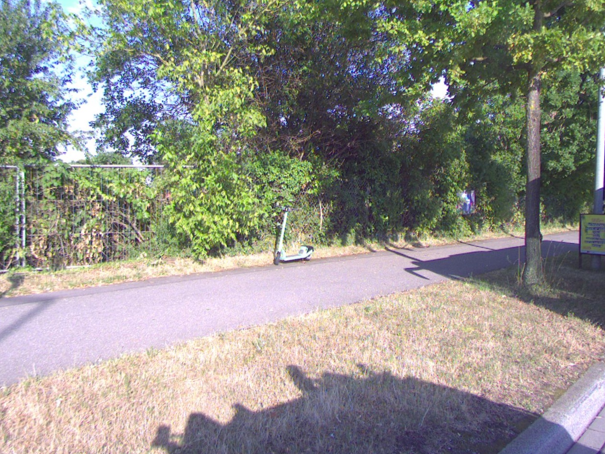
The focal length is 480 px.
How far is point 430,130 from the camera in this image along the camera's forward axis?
574 inches

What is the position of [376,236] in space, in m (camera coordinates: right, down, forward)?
(2.05, 0.23, 13.67)

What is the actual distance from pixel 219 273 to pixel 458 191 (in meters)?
11.4

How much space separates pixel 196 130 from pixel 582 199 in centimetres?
2888

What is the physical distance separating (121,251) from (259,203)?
2981 millimetres

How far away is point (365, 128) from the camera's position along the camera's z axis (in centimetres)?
1393

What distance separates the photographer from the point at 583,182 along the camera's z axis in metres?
29.5

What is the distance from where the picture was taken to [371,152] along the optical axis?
45.0 feet

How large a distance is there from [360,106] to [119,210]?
16.6 feet

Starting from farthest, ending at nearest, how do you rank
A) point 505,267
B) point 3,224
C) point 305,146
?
point 305,146 → point 505,267 → point 3,224

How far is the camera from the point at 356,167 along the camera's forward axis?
13.4 metres

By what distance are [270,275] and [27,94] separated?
525 cm

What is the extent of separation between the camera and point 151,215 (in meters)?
9.63

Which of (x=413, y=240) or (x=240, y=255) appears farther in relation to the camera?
(x=413, y=240)

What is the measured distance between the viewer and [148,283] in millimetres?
7075

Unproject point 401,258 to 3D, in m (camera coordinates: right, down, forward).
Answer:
(2.29, 0.69, 11.41)

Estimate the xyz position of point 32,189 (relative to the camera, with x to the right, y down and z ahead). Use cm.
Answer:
(-491, -65, 830)

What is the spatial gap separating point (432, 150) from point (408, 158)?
2.44 feet

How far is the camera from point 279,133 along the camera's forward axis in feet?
39.3

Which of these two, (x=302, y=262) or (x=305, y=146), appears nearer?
(x=302, y=262)

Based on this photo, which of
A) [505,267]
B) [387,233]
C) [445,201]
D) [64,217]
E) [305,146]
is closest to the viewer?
[64,217]

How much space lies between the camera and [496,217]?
20293 mm

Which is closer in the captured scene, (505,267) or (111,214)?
(111,214)
